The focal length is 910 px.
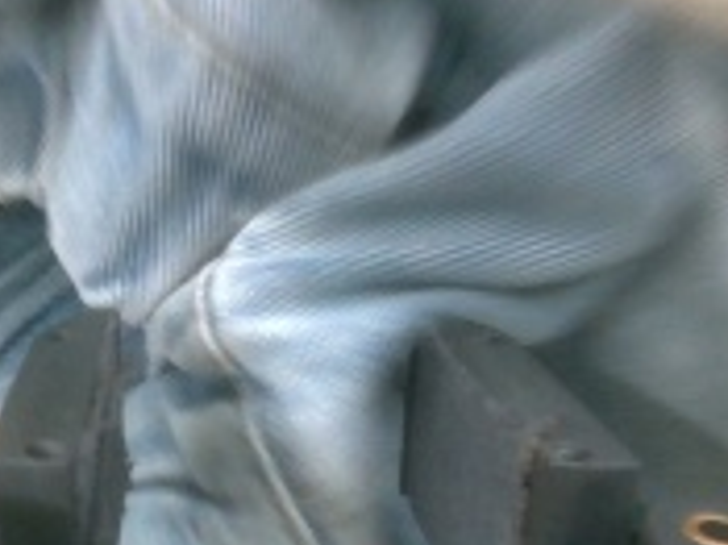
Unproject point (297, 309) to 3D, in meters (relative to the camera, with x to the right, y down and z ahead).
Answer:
(-0.007, 0.004, 0.094)

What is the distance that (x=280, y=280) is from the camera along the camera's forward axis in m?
0.093

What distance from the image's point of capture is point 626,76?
9.3 centimetres

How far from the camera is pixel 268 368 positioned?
93 mm

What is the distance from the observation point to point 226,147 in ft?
0.325

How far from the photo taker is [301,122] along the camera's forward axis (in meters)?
0.097

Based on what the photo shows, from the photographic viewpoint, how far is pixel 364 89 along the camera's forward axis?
0.315 feet

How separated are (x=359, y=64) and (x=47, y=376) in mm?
45

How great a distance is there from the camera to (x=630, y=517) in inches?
3.03

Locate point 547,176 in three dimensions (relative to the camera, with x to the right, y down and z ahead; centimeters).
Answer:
(1.7, -0.9, 9.5)

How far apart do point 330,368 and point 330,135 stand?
0.025 m

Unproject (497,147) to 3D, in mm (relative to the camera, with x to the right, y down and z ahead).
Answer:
(12, -12, 93)

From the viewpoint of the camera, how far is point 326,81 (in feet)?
0.314

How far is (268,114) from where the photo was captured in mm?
97
